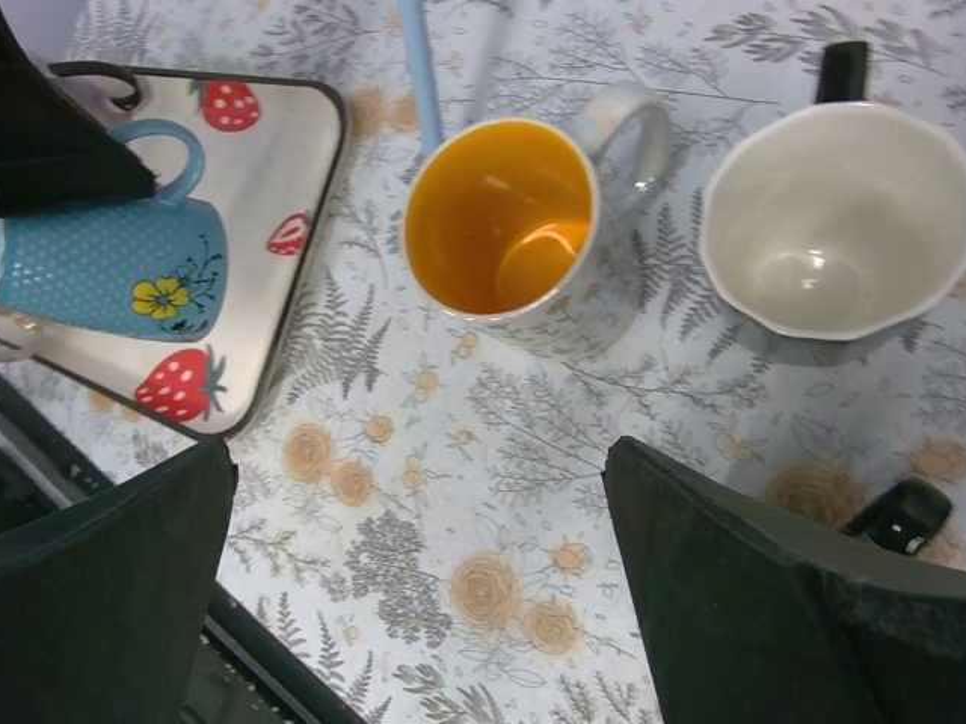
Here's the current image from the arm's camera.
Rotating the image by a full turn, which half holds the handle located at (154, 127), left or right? Left.
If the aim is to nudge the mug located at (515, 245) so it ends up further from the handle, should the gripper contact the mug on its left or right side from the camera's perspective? Left.
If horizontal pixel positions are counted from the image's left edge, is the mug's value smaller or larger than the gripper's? Larger.
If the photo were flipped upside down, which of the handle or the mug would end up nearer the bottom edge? The handle.
